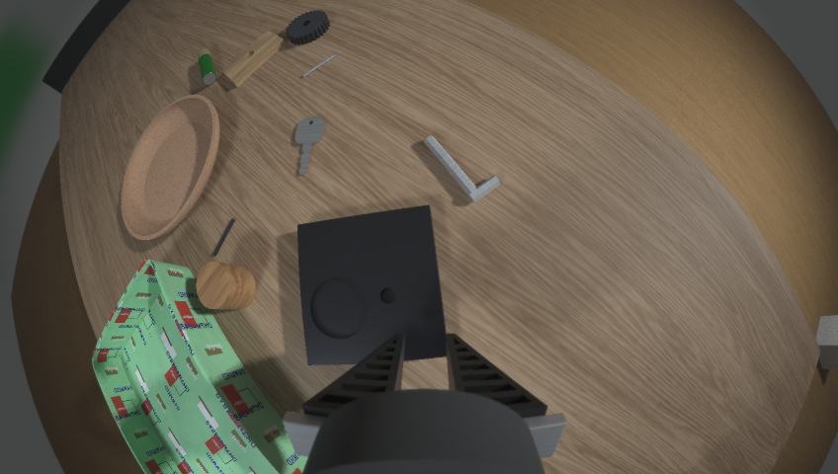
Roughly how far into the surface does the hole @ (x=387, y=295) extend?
Roughly 0.8 cm.

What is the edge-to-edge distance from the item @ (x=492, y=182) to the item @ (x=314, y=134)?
Roughly 8.5 cm.

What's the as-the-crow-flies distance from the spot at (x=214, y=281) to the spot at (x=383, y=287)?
Roughly 12.3 cm.

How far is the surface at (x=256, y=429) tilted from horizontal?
Roughly 90 degrees.

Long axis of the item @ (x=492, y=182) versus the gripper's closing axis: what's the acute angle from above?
Roughly 54 degrees.

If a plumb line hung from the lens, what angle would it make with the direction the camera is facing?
Roughly 13 degrees.

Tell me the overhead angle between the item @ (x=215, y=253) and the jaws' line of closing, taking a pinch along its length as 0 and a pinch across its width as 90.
Roughly 59 degrees.

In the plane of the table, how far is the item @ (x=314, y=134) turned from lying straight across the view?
Roughly 88 degrees.

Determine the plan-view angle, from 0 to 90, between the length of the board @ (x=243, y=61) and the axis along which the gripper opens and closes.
Roughly 48 degrees.

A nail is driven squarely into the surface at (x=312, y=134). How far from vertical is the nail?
Roughly 0 degrees.

